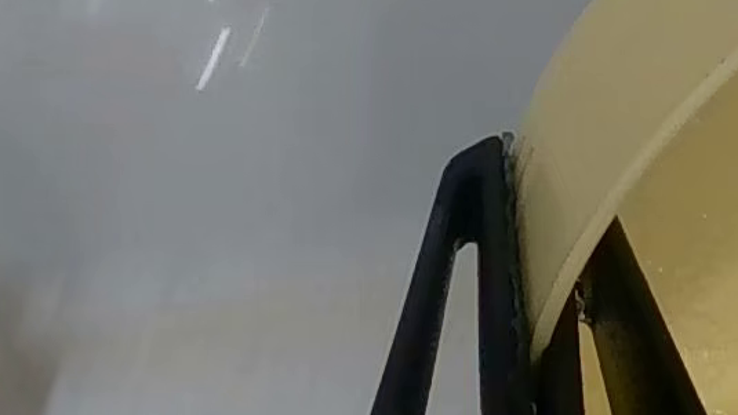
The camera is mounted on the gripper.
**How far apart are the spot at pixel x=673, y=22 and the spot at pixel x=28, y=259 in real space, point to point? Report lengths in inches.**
16.9in

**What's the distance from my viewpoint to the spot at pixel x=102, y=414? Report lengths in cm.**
46.0cm

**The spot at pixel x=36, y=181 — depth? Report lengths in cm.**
44.5cm

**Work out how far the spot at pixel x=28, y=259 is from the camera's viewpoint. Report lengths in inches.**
18.6in

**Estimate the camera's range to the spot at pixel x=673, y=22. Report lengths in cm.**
10.3cm

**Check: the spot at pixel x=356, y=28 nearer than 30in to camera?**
Yes

